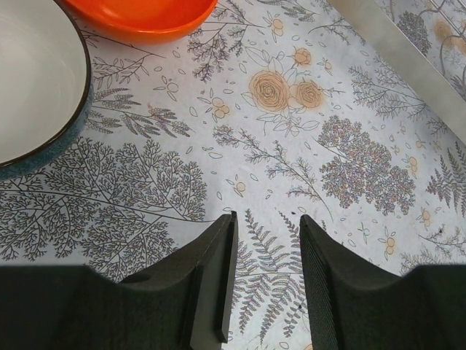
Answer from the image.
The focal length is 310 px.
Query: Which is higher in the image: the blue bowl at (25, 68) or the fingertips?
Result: The blue bowl at (25, 68).
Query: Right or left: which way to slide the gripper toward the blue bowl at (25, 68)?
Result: Left.
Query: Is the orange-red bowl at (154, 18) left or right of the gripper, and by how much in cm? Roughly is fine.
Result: 8 cm to the left.
